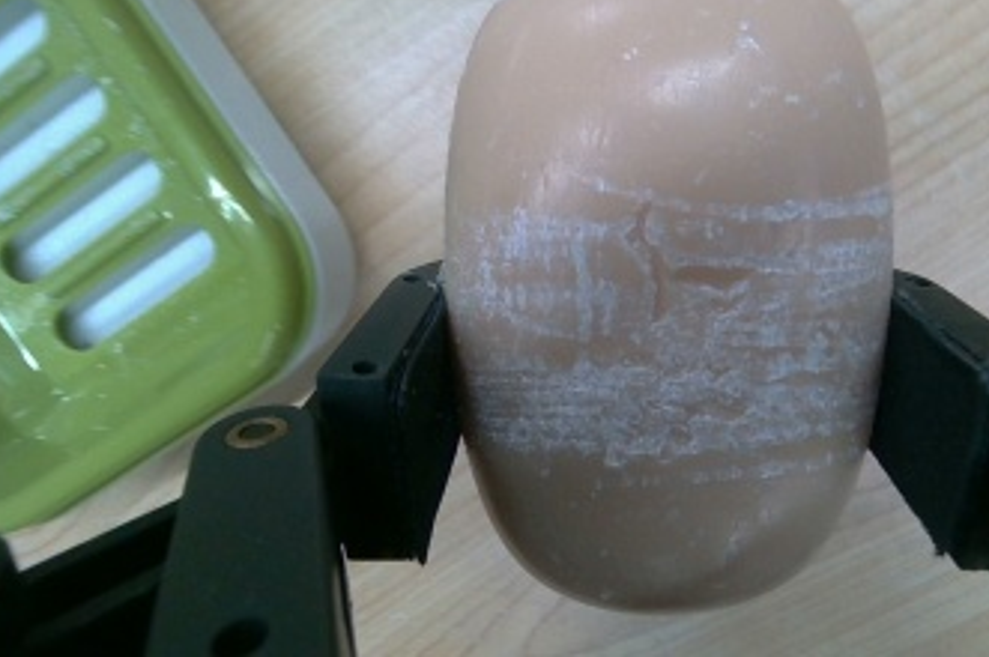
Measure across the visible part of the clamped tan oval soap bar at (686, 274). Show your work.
Actual span ≈ 5.4 cm
Edge pixels: (446, 274), (888, 274)
Span in pixels = 888 - 446 = 442 px
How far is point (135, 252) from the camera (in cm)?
13.3
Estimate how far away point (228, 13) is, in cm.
13.4
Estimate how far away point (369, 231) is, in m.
0.14
